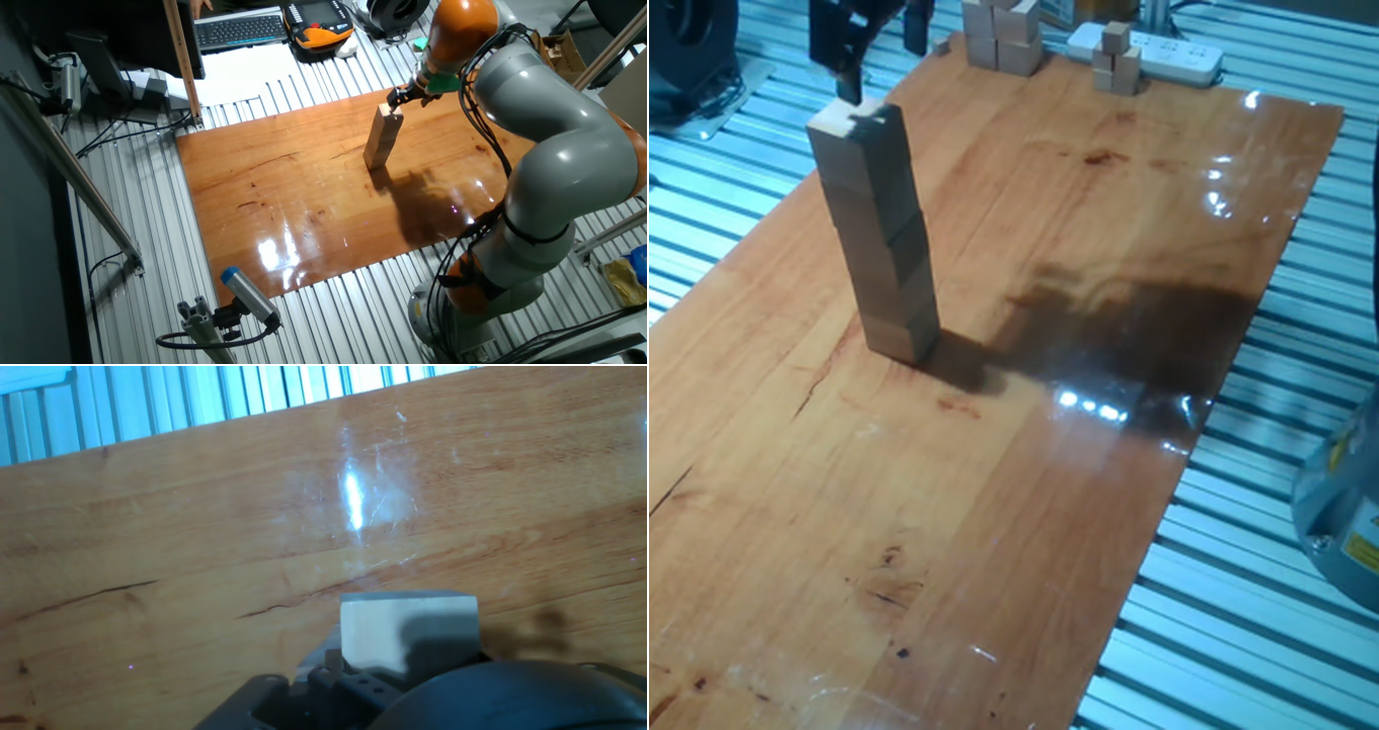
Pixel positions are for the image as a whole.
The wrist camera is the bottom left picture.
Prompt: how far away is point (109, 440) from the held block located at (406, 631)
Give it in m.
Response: The distance is about 0.496 m.

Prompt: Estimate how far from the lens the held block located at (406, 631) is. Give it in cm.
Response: 16.9 cm or so.

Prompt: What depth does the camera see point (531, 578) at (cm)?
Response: The depth is 48.3 cm.

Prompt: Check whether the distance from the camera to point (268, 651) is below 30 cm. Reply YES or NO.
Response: NO

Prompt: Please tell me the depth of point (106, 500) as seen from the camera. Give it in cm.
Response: Somewhere near 53.8 cm.

